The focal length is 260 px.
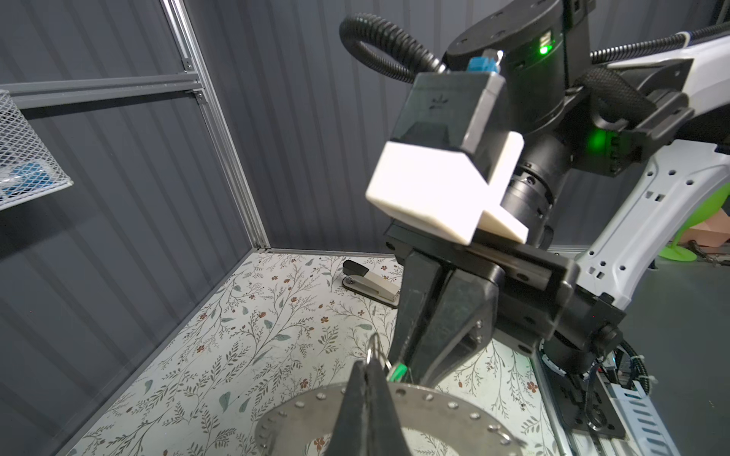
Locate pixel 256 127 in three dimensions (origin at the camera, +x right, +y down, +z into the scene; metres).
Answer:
(-0.286, -0.247, 0.675)

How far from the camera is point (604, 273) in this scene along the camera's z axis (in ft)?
1.043

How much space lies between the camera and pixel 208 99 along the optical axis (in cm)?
64.2

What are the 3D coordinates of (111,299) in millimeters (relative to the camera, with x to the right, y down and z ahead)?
(-478, 125, 481)

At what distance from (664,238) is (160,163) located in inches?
33.41

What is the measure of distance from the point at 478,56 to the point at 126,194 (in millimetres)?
641

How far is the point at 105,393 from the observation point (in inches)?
18.62

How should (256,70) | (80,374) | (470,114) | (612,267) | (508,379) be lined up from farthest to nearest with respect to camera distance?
1. (256,70)
2. (80,374)
3. (508,379)
4. (612,267)
5. (470,114)

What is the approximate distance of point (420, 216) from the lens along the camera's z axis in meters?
0.079

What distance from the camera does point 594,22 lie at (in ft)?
1.463

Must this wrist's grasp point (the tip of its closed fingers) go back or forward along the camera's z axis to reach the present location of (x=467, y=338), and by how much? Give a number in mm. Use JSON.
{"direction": "forward", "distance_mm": 52}

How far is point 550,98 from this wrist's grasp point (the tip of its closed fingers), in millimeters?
160

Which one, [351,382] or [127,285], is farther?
[127,285]

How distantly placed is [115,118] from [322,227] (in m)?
0.496

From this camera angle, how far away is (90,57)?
437mm

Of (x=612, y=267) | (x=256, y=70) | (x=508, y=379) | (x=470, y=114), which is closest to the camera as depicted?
(x=470, y=114)

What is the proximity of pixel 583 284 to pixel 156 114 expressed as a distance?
819 millimetres

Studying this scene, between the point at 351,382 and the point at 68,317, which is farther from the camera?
the point at 68,317

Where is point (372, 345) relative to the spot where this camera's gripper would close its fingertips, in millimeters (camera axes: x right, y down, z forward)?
(4, -1, 23)

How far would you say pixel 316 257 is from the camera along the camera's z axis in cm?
73.3

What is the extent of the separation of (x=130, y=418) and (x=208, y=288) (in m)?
0.302

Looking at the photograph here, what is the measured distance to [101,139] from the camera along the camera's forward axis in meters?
0.459

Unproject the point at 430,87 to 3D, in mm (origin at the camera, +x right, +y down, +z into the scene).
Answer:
(22, -45, 87)

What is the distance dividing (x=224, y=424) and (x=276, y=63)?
2.189 feet

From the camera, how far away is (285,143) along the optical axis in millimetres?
679

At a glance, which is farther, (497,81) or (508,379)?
(508,379)

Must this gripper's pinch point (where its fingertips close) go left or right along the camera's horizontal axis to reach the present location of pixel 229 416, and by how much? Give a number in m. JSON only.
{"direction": "left", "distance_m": 0.217}
